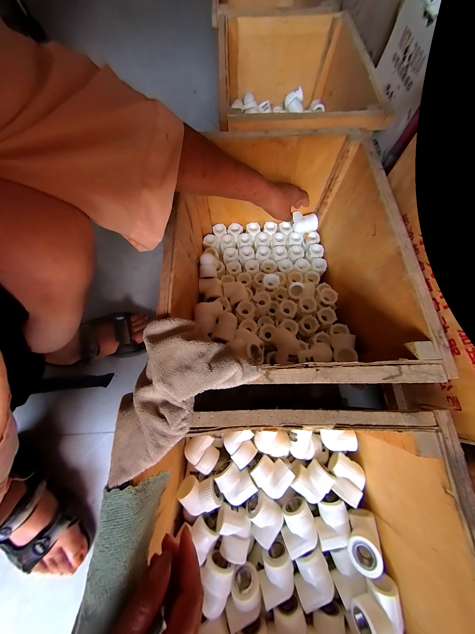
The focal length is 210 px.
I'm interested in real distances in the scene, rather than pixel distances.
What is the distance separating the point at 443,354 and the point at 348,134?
393 mm

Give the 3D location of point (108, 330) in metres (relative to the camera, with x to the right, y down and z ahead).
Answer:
(-0.280, 0.029, 0.447)

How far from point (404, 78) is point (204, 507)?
769 millimetres

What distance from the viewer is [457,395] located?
248 mm

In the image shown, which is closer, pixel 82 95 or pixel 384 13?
pixel 82 95

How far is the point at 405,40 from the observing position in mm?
339

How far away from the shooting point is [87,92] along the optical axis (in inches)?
5.61

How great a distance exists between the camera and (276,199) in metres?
0.341

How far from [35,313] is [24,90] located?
13.8cm

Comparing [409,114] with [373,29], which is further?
[373,29]

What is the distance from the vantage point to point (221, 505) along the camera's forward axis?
32.4 cm

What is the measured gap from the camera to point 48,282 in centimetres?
14.8

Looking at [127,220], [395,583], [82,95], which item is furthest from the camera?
[395,583]

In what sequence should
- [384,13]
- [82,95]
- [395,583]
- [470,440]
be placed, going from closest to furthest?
[82,95], [470,440], [395,583], [384,13]

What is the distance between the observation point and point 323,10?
0.505m

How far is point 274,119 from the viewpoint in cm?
36.9

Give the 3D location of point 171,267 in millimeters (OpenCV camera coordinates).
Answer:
(-88, -66, 276)

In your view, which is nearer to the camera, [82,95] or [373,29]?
[82,95]

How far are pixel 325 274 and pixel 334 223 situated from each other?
113 millimetres

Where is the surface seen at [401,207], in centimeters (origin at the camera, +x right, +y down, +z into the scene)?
(25.4, -17.0, 31.9)

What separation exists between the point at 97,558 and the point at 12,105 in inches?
12.78

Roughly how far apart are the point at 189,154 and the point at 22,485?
0.557m

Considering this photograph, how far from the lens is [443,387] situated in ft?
0.864
